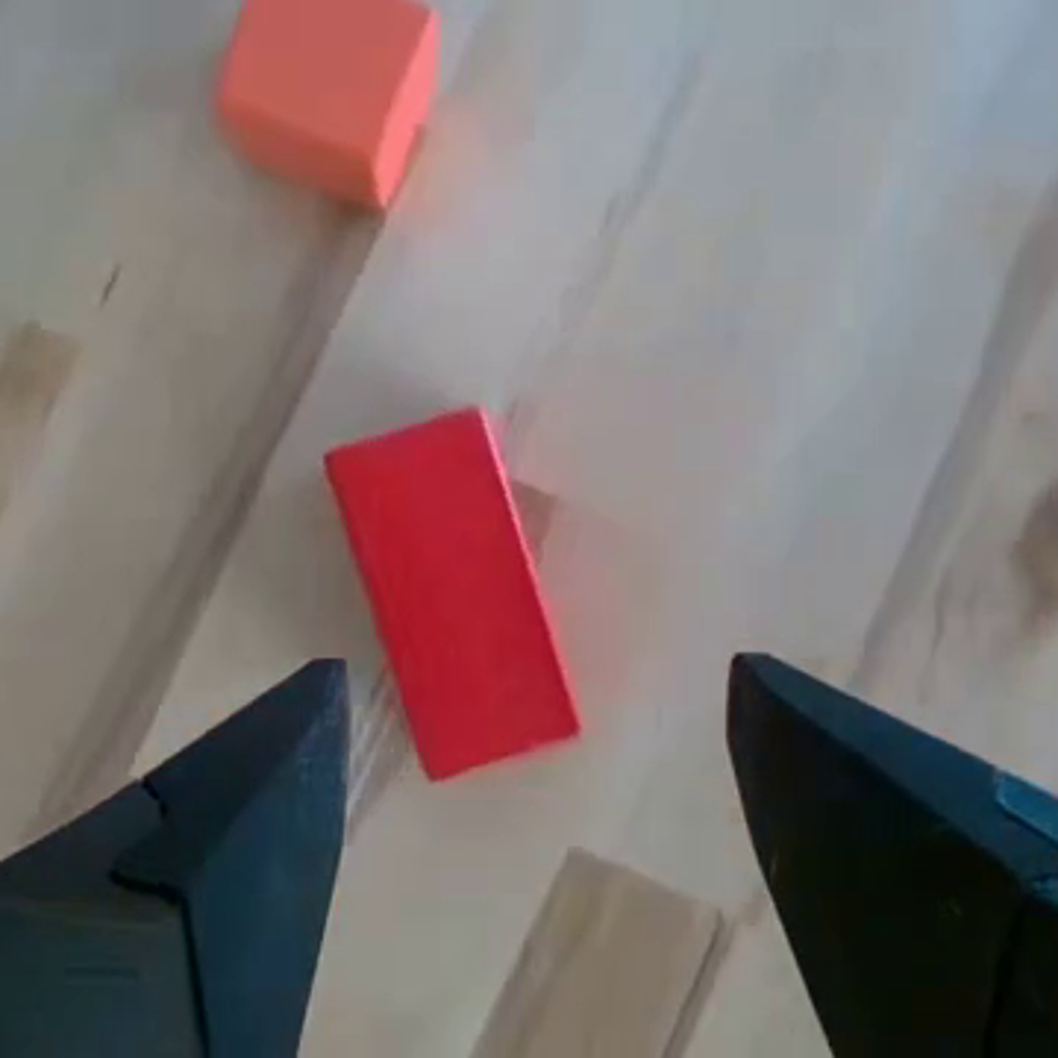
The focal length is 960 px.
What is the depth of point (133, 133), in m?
0.188
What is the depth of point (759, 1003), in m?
0.200
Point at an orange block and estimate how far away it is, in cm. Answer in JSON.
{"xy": [327, 86], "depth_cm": 16.1}
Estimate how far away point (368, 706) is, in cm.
19.4
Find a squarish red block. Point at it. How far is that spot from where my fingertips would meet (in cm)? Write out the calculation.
Where the fingertips would meet: at (552, 694), depth ~ 10.9 cm
Squarish red block: at (418, 480), depth ~ 16.4 cm
Forward = object depth - fingertip depth = 16.4 - 10.9 = 5.5 cm
Right of the fingertips ~ -1.8 cm
Down from the fingertips ~ -2.7 cm
Distance = sqrt(forward**2 + right**2 + down**2) = sqrt(5.5**2 + (-1.8)**2 + (-2.7)**2) = 6.4 cm
